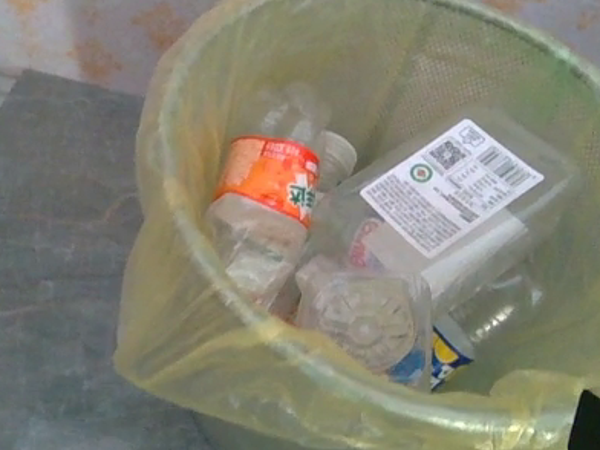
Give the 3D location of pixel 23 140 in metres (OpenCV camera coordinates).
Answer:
(-0.273, -0.084, 0.577)

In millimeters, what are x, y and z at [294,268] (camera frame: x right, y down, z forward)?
(-3, 24, 331)

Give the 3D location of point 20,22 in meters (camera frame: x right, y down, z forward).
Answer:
(-0.281, -0.204, 0.581)

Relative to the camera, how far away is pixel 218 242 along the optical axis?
0.330 meters

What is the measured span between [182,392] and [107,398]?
249 mm

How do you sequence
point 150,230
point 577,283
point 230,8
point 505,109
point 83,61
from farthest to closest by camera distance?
point 83,61, point 505,109, point 577,283, point 230,8, point 150,230

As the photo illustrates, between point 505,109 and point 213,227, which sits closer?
point 213,227

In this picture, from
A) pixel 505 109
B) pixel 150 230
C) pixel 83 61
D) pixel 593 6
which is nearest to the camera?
pixel 150 230

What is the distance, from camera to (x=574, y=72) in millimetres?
352

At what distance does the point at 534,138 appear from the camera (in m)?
0.353

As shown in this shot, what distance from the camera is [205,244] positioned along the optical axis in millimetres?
234

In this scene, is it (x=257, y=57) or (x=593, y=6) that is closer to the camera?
(x=257, y=57)

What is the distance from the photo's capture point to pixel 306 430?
236mm

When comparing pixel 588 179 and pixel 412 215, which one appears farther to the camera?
pixel 588 179

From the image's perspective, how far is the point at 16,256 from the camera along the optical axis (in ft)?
1.671

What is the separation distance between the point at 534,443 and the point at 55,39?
0.567 m

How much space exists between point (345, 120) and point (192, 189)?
6.73 inches

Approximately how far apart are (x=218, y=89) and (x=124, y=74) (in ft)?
1.141

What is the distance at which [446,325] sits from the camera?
38.0cm

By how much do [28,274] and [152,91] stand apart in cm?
30.0

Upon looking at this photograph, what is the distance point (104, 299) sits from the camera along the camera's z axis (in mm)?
506

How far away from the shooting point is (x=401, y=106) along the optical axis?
0.419 metres

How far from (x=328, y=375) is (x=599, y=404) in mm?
133
